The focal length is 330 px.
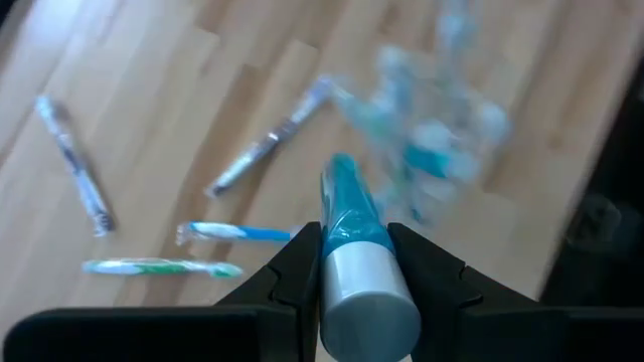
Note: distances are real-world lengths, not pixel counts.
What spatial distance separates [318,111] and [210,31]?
0.550 feet

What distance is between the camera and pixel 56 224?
0.383 metres

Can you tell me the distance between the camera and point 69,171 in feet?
1.275

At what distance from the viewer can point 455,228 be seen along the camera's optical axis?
13.82 inches

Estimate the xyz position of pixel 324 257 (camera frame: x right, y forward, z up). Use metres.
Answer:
(0.000, 0.084, -0.019)

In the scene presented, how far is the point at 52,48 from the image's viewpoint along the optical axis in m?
0.407

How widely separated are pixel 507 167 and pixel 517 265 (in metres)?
0.106

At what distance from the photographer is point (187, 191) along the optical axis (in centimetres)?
37.6

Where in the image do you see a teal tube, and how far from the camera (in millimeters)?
(351, 217), 94 millimeters

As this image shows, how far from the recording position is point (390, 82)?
1.224ft

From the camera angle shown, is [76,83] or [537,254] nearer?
[537,254]

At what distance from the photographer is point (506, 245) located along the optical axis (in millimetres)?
345

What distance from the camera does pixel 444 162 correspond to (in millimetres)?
359

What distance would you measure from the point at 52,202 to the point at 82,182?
47 millimetres

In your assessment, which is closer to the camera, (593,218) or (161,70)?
(593,218)

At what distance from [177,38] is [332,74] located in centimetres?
19.7

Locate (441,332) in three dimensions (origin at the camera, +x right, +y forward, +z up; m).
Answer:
(0.023, 0.064, -0.030)
